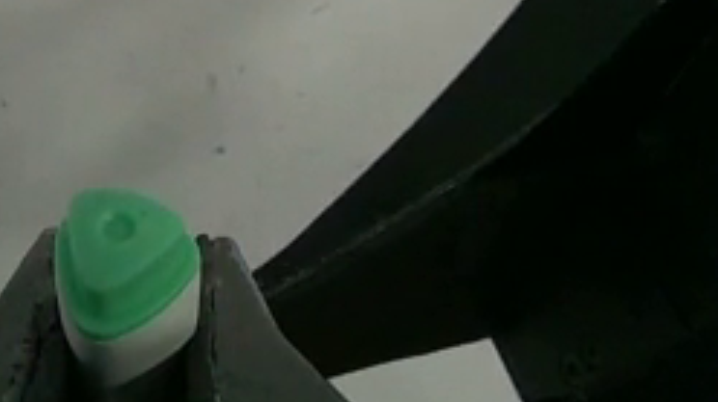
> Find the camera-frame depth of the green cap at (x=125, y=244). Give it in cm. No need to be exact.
Roughly 10 cm.
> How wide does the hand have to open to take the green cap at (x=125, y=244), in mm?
Roughly 12 mm.
